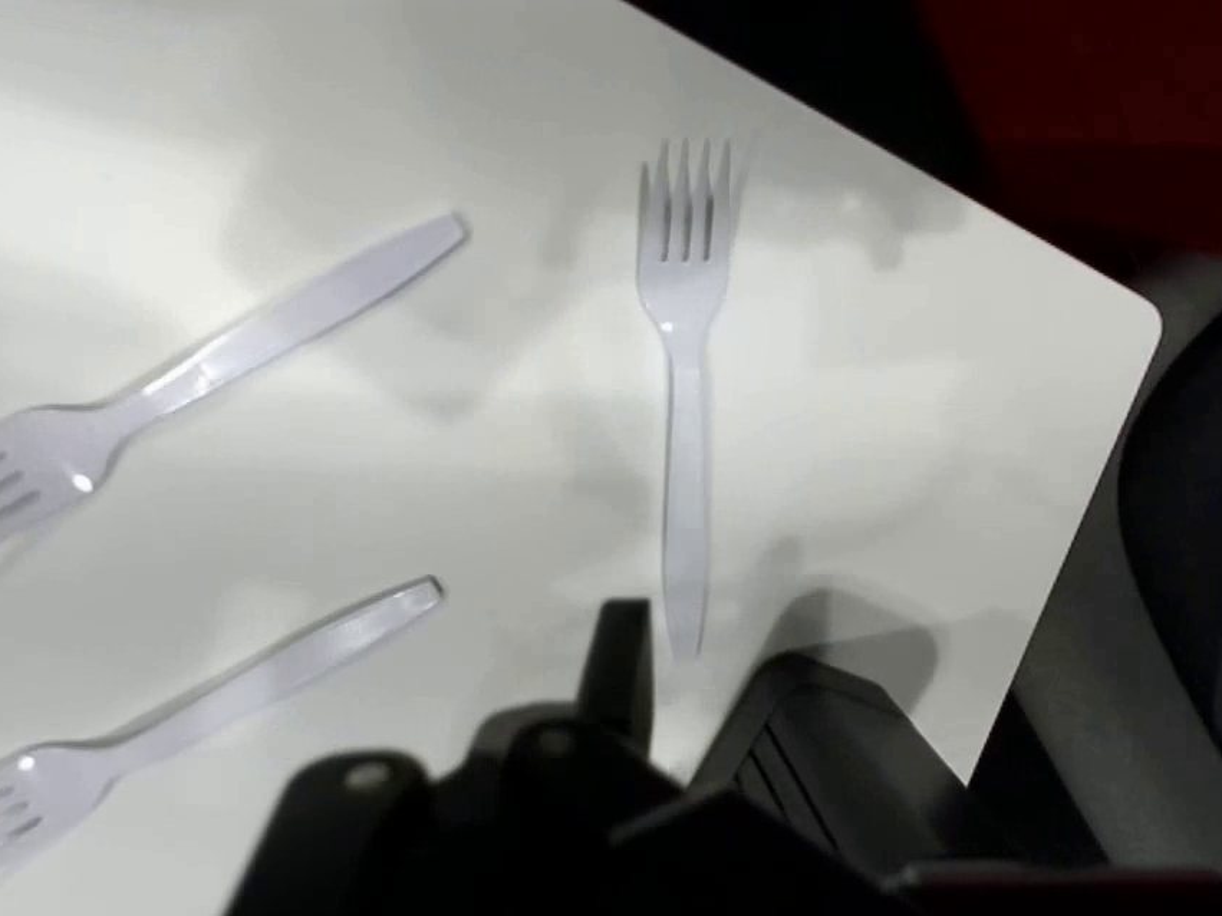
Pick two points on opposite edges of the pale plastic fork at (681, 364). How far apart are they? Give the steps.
Real span ≈ 14.5 cm
Edge pixels: (671, 643), (689, 169)
Apparent span = √((689 − 671)² + (643 − 169)²) = 474 px
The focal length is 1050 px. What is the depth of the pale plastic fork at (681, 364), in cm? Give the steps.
Distance = focal length × real span / apparent span = 1050 × 14.5 / 474 = 32.1 cm
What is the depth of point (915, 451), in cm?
34.2
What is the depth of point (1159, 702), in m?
0.661
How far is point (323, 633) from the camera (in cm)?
30.8
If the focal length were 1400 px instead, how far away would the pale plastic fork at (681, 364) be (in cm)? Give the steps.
Distance = focal length × real span / apparent span = 1400 × 14.5 / 474 = 42.8 cm
